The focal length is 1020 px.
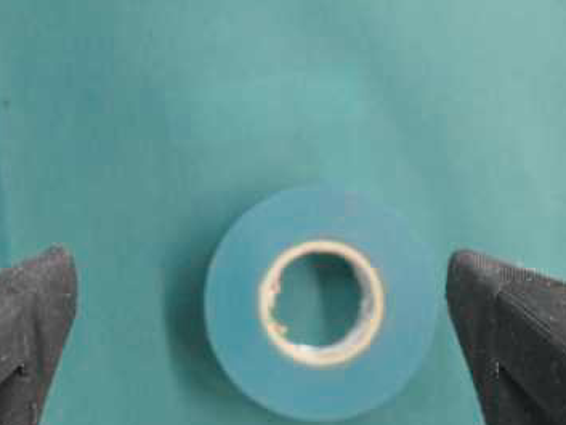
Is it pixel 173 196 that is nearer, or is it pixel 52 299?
pixel 52 299

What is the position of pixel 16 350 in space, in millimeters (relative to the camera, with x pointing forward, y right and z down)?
(133, -35, 18)

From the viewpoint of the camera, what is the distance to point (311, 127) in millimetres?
329

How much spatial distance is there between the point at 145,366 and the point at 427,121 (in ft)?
0.395

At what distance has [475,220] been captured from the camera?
33.4cm

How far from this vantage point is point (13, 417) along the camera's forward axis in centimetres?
13.8

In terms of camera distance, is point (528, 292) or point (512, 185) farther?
point (512, 185)

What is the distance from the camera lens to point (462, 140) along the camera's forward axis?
1.098 ft

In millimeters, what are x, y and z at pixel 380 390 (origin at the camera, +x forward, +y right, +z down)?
(312, 30, 54)

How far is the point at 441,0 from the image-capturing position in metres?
0.335

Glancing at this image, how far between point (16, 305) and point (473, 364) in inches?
2.70

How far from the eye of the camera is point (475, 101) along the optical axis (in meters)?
0.335

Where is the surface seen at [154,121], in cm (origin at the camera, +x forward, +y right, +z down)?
(32.3, -4.1, -2.9)

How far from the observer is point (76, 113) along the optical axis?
1.050 feet

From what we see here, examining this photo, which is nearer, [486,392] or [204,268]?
[486,392]

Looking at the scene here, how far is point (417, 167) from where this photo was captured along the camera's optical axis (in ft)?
1.091

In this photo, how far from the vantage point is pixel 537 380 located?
129mm

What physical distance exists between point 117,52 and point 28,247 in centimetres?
6.8

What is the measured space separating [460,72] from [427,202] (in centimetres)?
4.4

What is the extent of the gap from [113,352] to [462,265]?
7.24 inches

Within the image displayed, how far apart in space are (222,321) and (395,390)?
0.188 ft
